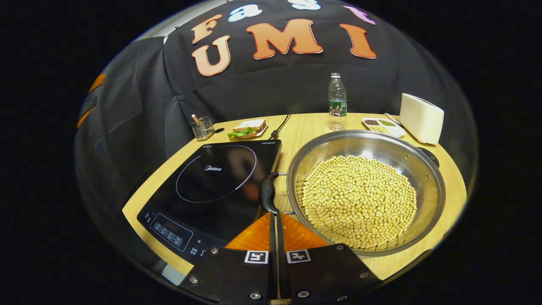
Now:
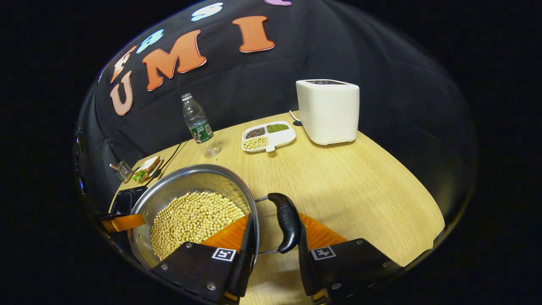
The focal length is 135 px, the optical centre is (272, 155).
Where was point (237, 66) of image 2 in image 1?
[348, 64]
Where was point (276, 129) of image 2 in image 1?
[387, 124]
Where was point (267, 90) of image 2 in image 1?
[369, 91]
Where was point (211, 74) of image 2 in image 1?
[326, 63]
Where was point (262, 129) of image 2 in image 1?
[375, 121]
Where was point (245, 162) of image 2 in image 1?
hidden
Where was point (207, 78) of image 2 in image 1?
[322, 65]
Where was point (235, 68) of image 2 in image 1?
[347, 65]
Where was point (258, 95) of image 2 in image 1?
[361, 93]
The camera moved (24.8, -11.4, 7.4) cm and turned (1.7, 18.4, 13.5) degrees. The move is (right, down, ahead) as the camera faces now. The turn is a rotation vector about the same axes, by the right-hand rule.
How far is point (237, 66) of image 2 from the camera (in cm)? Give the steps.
Match in image 1: (348, 64)
Lens distortion: too large to triangulate
Depth by eye ≈ 45.4 cm
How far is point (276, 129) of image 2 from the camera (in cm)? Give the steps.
Match in image 1: (387, 124)
Lens distortion: too large to triangulate
Depth by eye ≈ 40.1 cm
